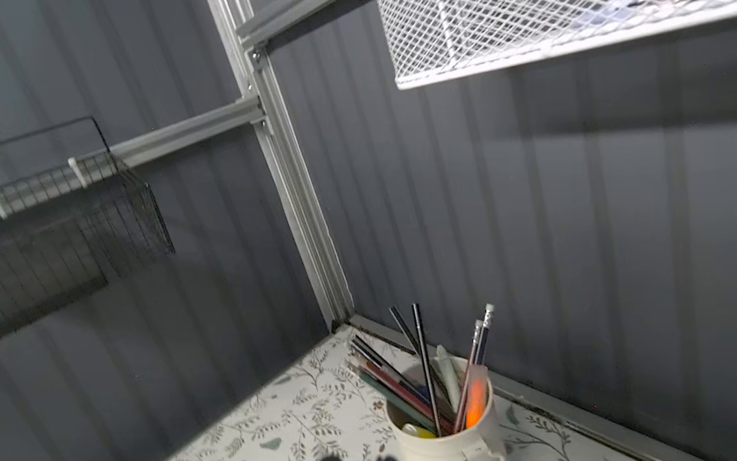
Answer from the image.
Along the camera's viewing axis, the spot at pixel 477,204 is 19 inches out.
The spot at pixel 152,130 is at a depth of 24 inches.
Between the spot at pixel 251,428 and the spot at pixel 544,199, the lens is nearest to the spot at pixel 544,199.
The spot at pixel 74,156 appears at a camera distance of 22 inches.
